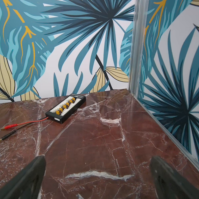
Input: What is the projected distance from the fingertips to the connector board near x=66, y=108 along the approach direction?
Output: In the pointing direction, the distance still to close between the jaws and the connector board near x=66, y=108 is 10.4 in.
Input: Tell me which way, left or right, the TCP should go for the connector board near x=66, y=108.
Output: Measured against the claw, the connector board near x=66, y=108 lies left.
